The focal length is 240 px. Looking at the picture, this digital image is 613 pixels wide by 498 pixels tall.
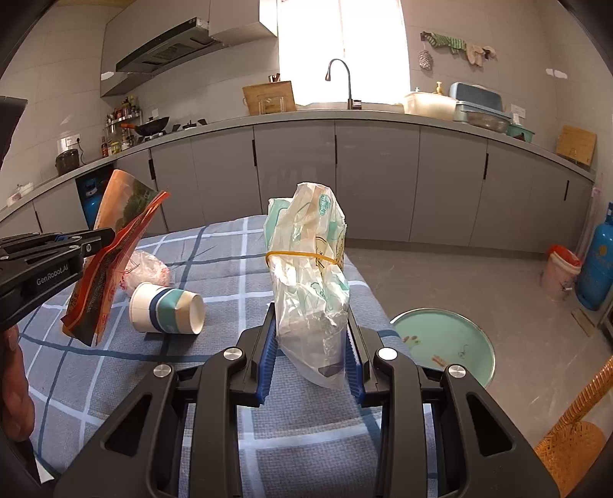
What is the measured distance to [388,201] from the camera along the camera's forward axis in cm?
117.3

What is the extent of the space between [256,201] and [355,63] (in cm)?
120.9

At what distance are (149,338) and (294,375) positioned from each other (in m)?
0.201

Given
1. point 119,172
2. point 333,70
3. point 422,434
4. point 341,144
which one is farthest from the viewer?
point 333,70

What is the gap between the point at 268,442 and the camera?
14.9 centimetres

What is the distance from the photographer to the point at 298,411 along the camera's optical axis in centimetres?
17.8

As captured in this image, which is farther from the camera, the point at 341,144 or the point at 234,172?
the point at 234,172

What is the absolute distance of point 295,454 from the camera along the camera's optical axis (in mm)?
139

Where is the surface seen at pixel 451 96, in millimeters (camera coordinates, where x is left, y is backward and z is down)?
(-951, -1085, -1016)

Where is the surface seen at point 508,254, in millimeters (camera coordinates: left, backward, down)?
(-1331, -1144, 23)

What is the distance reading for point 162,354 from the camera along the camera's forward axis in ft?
0.755

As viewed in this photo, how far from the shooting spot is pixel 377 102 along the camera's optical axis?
136.1 cm

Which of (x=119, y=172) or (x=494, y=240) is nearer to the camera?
(x=119, y=172)

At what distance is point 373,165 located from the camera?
3.590ft

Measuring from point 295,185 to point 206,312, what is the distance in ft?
3.379

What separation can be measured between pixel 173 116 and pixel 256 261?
206.7 cm

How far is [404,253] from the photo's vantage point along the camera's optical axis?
1295mm
